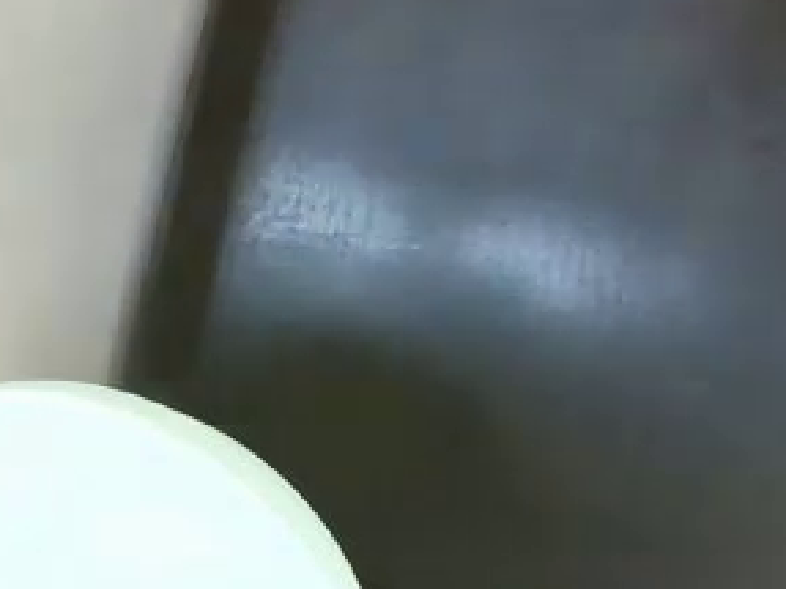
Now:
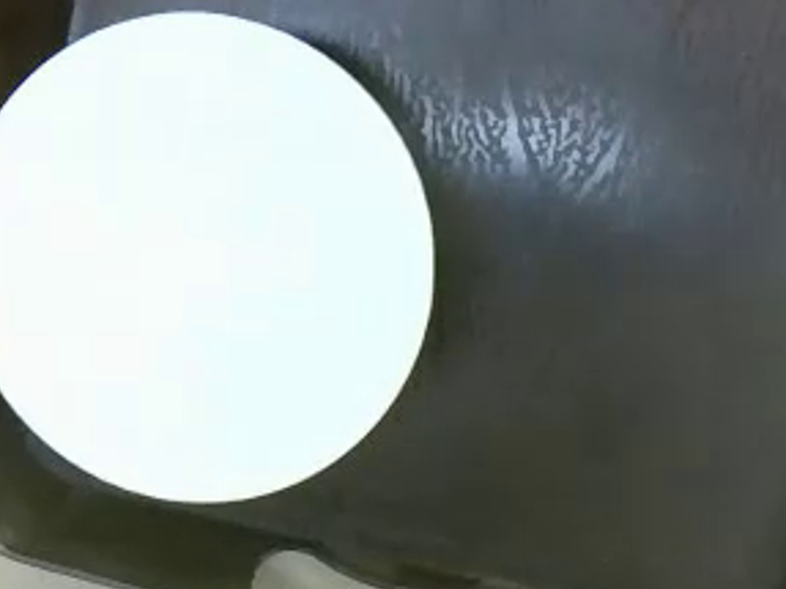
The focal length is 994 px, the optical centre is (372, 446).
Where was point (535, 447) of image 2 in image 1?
[672, 546]
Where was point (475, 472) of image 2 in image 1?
[616, 570]
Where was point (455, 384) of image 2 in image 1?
[604, 487]
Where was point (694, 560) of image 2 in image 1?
out of view
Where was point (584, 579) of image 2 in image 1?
out of view
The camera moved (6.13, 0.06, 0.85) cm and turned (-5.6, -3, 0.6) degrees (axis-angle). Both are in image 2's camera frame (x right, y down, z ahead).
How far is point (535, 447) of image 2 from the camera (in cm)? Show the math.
Match in image 1: (672, 546)
Lens distortion: too large to triangulate
Depth by eye: about 28.5 cm
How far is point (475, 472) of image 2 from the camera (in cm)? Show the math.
Match in image 1: (616, 570)
Lens distortion: small
Corrected for the turn = (616, 570) rotated by (5.6, 3, -0.6) degrees = (671, 470)
Disparity in x = 671 - 475 = 196 px
Pixels from centre = 671 - 372 = 299 px
Depth = (focal length * move right - pixels from centre * move ahead) / disparity = (994 * 6.13 - 299 * 0.85) / 196 = (6093.22 - 254.15) / 196 = 5839.07 / 196 = 29.8 cm
